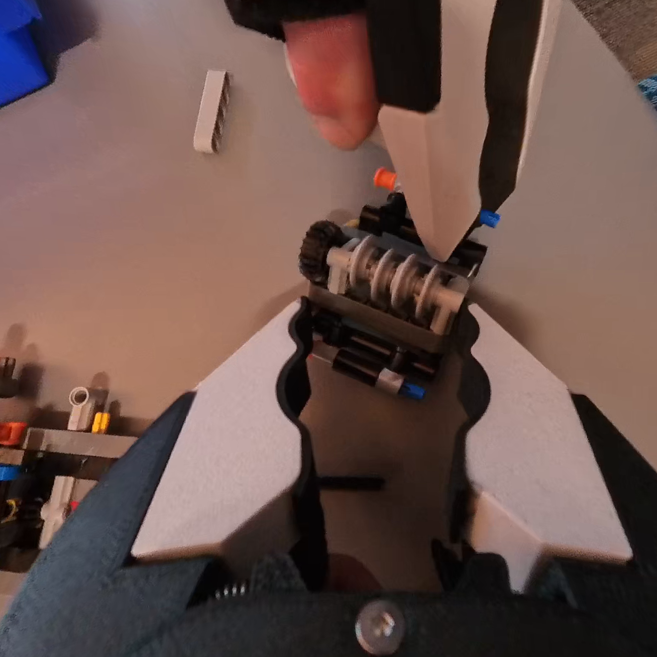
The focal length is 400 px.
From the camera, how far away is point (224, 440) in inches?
3.25

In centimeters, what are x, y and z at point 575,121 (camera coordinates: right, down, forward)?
(10.6, -8.8, 16.3)

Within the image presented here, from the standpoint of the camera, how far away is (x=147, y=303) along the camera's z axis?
17.9cm

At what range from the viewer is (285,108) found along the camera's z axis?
19.0 centimetres

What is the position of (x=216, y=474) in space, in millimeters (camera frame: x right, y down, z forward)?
(-19, 26, 75)

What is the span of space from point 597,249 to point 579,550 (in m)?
0.133

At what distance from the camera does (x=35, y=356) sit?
0.597 ft

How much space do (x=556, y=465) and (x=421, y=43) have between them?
0.256ft

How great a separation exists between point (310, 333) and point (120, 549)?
80 mm

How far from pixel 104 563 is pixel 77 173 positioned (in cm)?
18.7

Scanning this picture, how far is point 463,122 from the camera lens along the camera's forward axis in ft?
0.293

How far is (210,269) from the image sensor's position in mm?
177

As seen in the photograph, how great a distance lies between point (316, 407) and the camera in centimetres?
15.5

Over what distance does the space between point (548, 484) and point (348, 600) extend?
1.55 inches

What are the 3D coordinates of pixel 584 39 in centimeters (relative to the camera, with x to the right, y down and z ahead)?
(11.5, -12.8, 17.1)

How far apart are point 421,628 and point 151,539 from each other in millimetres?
43

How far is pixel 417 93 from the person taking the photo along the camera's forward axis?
0.258 feet

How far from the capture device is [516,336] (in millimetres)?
147
